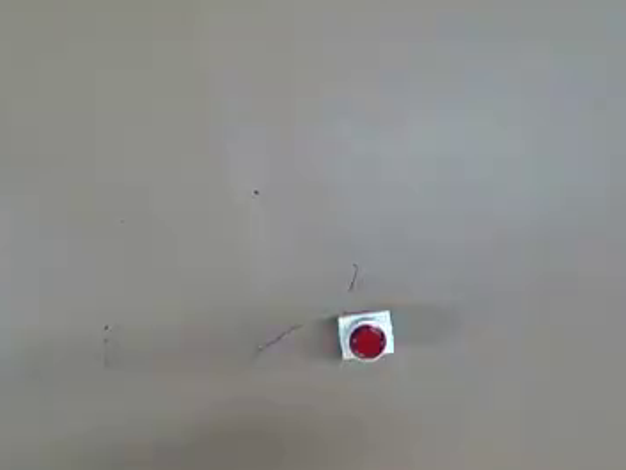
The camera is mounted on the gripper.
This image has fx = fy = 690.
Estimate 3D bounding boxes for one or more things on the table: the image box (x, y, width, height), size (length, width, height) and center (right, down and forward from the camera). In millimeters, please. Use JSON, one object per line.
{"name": "white cube with red button", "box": [337, 310, 57, 52], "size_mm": [38, 28, 81], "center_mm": [38, 69, 487]}

